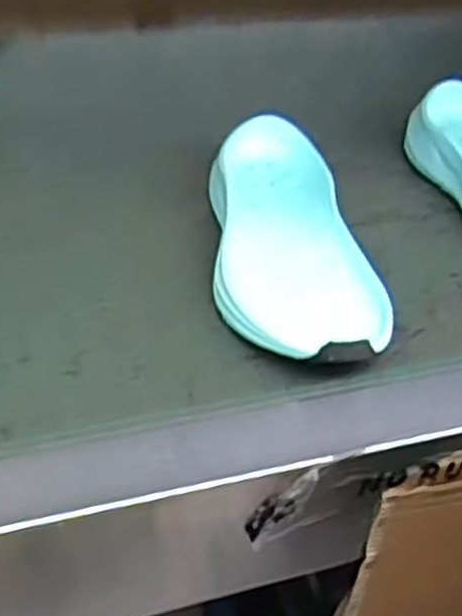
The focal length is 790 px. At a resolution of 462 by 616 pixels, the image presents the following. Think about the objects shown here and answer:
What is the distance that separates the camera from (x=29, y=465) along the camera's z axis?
323mm

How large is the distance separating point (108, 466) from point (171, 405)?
0.165 feet

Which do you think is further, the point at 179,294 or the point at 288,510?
the point at 179,294

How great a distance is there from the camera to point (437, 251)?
505mm

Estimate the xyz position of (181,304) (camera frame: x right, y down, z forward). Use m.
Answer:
(-0.026, -0.001, 0.417)

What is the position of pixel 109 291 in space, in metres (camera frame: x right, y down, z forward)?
(-0.064, -0.008, 0.417)

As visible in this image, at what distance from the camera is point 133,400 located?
0.365 meters

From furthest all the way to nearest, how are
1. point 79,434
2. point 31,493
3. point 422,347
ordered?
point 422,347 → point 79,434 → point 31,493

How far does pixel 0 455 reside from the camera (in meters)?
0.328

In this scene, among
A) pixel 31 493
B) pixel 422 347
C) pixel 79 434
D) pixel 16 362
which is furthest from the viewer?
pixel 422 347

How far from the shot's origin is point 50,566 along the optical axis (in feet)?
2.357

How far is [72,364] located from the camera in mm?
379

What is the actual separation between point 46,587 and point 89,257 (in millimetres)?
411

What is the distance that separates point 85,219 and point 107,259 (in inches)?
1.77

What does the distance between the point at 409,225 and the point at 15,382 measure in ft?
0.926

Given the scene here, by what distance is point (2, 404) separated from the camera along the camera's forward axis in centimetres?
35.4

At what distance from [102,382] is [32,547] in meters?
0.413

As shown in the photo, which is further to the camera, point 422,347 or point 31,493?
point 422,347

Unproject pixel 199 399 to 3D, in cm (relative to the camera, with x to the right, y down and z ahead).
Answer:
(-1.5, 4.3, 37.1)

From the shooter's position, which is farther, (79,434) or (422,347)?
(422,347)

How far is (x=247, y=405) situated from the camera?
37.1 centimetres

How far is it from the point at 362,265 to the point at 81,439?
0.181 metres

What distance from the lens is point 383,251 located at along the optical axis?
499 millimetres
